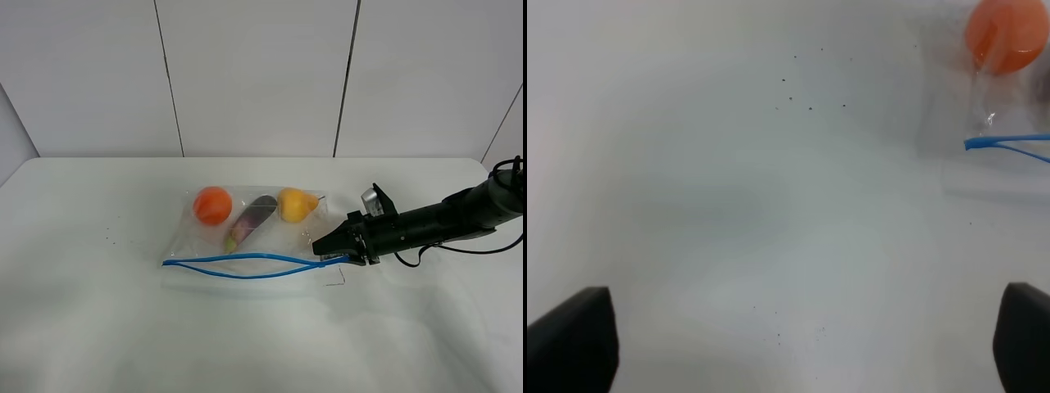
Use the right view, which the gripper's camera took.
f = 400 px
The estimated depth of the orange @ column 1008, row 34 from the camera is 22.9 cm.
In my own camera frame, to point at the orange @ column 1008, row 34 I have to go up.
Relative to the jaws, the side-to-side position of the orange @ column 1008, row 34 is 12.0 cm right.
